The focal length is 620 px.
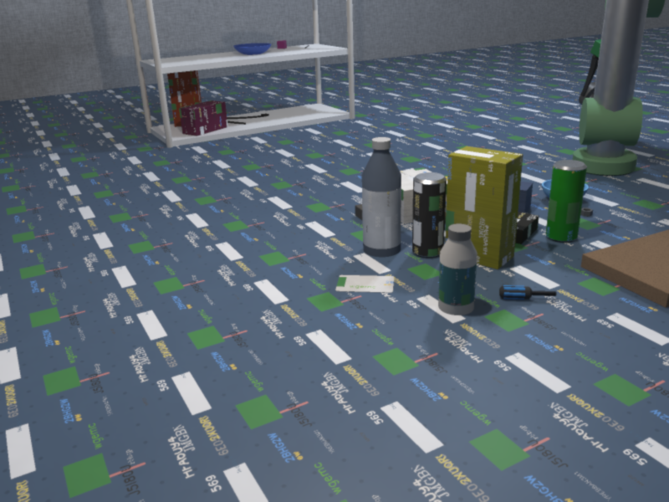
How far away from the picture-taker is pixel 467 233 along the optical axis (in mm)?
818

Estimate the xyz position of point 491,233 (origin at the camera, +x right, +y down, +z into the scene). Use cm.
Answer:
(24.4, -2.7, 96.5)

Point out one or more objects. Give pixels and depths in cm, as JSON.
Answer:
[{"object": "can", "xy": [565, 200], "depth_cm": 103.3}, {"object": "bottle", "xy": [381, 202], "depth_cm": 100.0}, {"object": "card", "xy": [365, 284], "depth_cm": 95.0}]

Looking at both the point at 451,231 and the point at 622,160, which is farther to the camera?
the point at 622,160

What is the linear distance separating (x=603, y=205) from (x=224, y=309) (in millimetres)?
784

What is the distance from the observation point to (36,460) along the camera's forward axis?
0.623 m

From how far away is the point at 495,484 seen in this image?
22.54 inches

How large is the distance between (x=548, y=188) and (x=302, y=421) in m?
0.797

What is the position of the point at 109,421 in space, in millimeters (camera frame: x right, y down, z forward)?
(-245, 185, 675)

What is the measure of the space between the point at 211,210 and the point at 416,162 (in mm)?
548

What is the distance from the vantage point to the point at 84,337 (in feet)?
2.749

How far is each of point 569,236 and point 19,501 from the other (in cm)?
88.3

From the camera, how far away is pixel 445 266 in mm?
836

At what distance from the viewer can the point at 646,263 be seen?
0.930 metres

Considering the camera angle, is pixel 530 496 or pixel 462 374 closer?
pixel 530 496

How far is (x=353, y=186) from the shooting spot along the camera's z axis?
1396mm

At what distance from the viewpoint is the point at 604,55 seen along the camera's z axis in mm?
1335

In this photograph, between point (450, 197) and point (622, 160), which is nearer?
point (450, 197)
